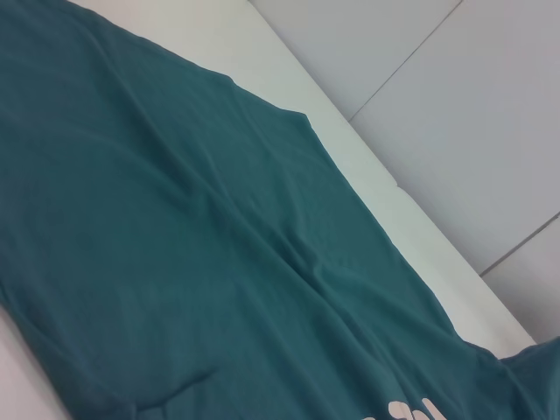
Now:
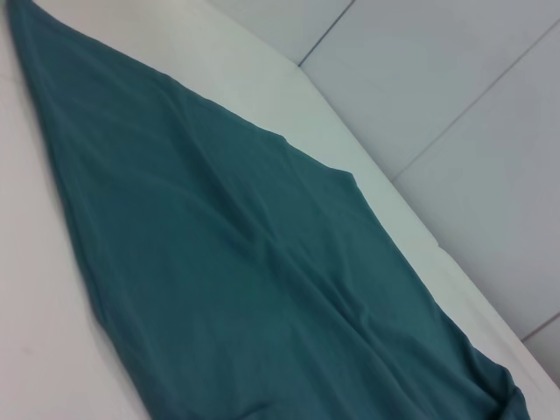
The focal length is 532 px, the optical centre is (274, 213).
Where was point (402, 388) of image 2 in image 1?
[357, 340]
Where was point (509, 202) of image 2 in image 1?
[467, 137]
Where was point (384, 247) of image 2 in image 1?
[341, 191]
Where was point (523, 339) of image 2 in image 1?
[482, 274]
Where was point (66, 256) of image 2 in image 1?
out of view
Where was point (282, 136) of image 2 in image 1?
[228, 77]
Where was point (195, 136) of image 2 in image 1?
[124, 80]
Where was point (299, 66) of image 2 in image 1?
[250, 1]
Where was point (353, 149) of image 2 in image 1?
[308, 88]
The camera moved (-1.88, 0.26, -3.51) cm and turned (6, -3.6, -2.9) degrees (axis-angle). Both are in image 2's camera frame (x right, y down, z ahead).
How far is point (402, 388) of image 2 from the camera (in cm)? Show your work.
Same point in image 1: (357, 340)
Lens distortion: small
With the camera's turn undone = (357, 340) rotated by (-6, 3.6, 2.9) degrees = (387, 408)
Shift in y = 408 - 388 = 20 px
Pixels from centre = 408 - 213 = 195 px
Depth = (focal length * move down - pixels from centre * move ahead) / shift = (532 * 0.26 - 195 * (-3.51)) / 20 = (138.32 - (-684.45)) / 20 = 822.77 / 20 = 41.1 cm
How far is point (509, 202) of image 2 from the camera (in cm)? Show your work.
Same point in image 1: (467, 137)
Lens distortion: small
With the camera's turn undone = (467, 137) rotated by (-6, 3.6, 2.9) degrees = (506, 203)
Shift in x = 506 - 509 = -3 px, too small to triangulate
Depth by eye ~ 94.4 cm
